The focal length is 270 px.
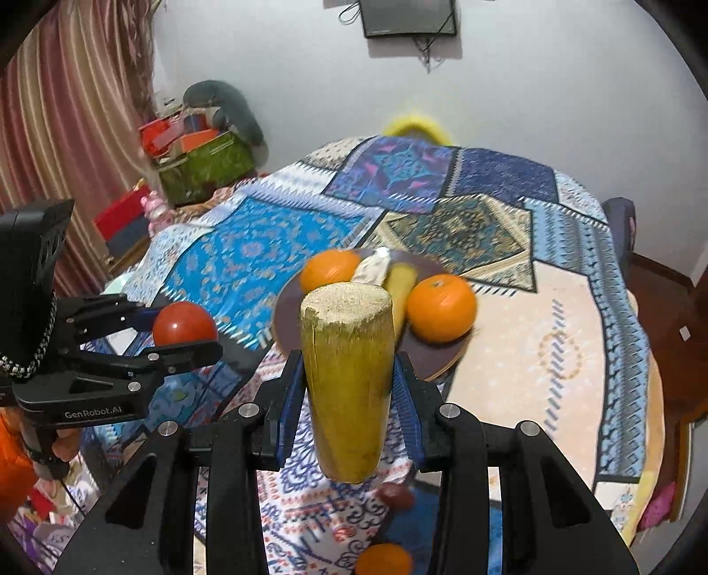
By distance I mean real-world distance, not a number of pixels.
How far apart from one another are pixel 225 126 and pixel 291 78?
18.84 inches

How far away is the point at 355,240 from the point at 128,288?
1.284 ft

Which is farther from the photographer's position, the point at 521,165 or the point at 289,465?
the point at 521,165

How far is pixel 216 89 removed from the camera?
108.0 centimetres

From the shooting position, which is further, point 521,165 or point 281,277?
point 521,165

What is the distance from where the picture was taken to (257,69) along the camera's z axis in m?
1.070

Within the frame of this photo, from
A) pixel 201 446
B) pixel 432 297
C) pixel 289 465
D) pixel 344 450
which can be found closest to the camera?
pixel 201 446

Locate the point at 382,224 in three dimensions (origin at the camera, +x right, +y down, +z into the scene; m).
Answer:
(0.056, -0.106, 0.407)

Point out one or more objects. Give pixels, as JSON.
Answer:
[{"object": "orange", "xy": [383, 560]}]

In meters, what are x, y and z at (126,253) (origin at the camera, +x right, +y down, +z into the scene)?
(-0.870, -0.157, 0.818)

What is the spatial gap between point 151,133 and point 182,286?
157.5 centimetres

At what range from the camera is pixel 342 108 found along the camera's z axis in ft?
3.742

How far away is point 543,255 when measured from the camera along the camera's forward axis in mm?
308

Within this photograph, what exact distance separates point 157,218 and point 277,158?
93.0cm

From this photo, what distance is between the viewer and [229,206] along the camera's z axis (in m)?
0.479

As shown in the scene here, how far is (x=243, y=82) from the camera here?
3.781 ft

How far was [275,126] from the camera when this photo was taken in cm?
132.7

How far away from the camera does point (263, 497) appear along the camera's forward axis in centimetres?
16.1
